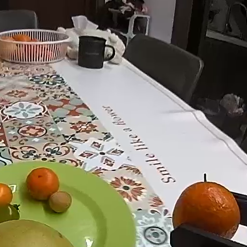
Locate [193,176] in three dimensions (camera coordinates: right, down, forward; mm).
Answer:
(122, 82, 478)

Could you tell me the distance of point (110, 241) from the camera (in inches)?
11.81

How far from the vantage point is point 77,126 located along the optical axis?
546 mm

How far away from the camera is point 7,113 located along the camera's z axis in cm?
54.7

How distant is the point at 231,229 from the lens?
0.14 metres

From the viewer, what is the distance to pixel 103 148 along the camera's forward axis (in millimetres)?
494

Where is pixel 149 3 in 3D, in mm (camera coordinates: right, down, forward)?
(265, -948, 2168)

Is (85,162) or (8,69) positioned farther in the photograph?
(8,69)

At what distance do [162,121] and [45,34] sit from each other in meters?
0.63

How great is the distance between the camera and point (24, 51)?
2.790 ft

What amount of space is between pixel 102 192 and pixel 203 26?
188.2 cm

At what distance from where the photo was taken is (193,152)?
1.803 ft

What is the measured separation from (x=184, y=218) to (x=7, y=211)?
0.21 metres

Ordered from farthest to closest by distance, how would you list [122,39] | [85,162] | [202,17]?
[122,39], [202,17], [85,162]

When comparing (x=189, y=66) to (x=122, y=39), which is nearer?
(x=189, y=66)

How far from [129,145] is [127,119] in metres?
0.11

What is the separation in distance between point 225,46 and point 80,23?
5.214 ft

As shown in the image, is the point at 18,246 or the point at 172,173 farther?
the point at 172,173

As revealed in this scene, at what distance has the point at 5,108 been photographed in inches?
22.37

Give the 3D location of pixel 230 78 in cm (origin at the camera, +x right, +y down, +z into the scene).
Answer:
(95.5, -42.1, 240.5)

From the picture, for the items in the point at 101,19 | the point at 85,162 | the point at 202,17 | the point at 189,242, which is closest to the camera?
the point at 189,242

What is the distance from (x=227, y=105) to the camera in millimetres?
2337

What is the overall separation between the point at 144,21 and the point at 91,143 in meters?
1.89
